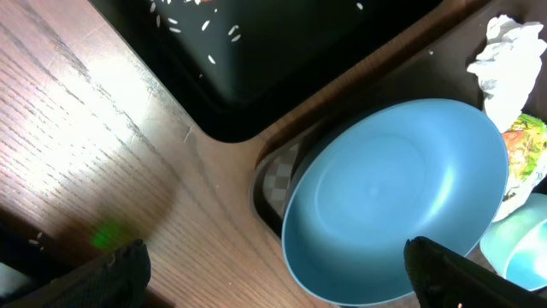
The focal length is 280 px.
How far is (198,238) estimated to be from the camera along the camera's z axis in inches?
10.07

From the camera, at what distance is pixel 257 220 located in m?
0.25

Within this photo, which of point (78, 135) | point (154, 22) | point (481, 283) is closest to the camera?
point (481, 283)

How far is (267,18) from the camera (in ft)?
0.62

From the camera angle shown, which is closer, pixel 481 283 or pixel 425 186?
pixel 481 283

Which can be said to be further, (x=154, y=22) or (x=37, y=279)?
(x=37, y=279)

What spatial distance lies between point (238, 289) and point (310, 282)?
92 mm

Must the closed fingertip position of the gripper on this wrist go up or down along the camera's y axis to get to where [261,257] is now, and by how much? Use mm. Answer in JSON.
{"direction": "down", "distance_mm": 71}

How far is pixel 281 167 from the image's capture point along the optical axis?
0.785 feet

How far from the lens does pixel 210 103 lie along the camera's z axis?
0.664 ft

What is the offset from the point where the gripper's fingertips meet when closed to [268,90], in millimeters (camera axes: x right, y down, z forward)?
(-5, -82, 113)

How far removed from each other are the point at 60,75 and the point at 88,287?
0.553 ft

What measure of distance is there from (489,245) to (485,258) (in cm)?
6.1

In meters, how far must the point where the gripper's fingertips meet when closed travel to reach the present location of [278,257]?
0.20

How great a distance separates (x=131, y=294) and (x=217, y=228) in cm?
16.9

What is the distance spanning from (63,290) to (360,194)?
0.790 feet

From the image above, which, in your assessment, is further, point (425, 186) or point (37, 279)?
point (425, 186)

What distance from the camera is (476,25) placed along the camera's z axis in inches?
8.73

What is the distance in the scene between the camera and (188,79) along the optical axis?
19.2 centimetres

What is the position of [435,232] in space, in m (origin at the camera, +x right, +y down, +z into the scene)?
(0.164, 0.080, 0.284)

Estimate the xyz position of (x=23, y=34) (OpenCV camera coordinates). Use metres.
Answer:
(-0.153, -0.073, 0.167)

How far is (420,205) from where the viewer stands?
11.20 inches

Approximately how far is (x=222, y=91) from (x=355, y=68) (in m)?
0.11

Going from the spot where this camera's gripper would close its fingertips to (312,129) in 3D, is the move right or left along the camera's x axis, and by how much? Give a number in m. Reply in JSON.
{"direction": "right", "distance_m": 0.030}

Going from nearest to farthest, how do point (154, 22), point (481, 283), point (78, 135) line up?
point (481, 283)
point (154, 22)
point (78, 135)

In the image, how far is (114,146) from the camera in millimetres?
206

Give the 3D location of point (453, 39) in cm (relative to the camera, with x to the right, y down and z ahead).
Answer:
(14.4, -9.4, 22.4)
